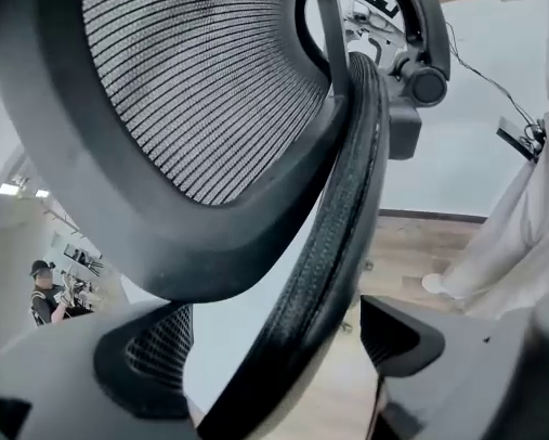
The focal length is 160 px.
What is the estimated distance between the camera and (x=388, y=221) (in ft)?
3.110

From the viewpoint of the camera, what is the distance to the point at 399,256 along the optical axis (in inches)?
31.49

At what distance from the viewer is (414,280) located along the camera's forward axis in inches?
27.01

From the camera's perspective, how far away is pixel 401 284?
2.350 feet

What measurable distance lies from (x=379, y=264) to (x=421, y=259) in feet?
0.829

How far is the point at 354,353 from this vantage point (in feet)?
2.101

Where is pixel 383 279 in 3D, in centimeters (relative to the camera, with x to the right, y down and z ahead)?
(61.9, 33.6, 78.4)

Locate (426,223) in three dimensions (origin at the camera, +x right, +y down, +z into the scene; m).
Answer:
(0.953, 0.020, 0.796)

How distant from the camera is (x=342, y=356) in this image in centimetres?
66.0

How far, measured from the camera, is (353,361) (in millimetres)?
620

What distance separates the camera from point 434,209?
2.744 ft

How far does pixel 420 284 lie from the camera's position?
65.6cm

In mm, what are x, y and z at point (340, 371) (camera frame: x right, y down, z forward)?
(332, 783, 618)
